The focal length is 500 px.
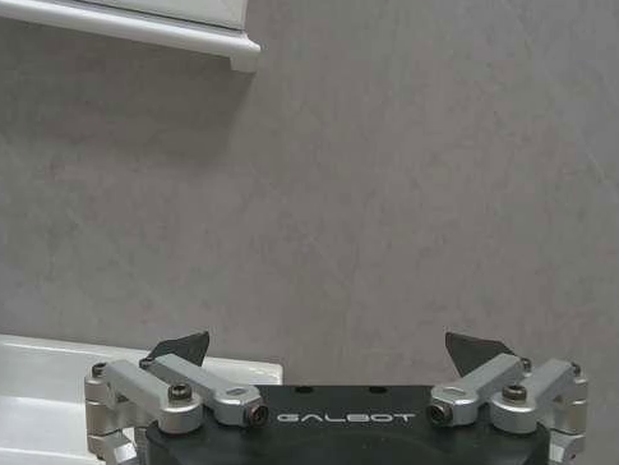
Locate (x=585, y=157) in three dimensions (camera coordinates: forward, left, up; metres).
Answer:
(0.694, -0.384, 0.104)

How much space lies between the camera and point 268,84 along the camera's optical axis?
0.614 metres

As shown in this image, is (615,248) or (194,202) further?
(615,248)

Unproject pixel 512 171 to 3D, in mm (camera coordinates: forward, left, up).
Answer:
(683, -277, 83)

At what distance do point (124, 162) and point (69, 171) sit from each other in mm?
67

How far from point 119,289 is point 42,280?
0.094 m

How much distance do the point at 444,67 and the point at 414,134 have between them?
0.310ft

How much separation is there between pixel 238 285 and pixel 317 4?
366 mm

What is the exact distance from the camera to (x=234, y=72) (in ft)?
1.981

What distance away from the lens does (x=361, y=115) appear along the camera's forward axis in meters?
0.638

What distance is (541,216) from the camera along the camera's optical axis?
701mm

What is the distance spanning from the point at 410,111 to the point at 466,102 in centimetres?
7.8

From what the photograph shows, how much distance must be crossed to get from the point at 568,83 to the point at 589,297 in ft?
1.011

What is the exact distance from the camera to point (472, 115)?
0.660 metres

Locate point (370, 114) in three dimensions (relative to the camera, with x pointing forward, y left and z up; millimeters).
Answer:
(640, -78, 152)

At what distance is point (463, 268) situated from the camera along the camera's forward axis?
69.8cm

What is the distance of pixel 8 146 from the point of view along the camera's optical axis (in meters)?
0.588

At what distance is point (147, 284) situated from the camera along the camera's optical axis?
64.0 cm

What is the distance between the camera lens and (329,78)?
623 mm

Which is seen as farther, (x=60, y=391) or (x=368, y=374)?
(x=368, y=374)
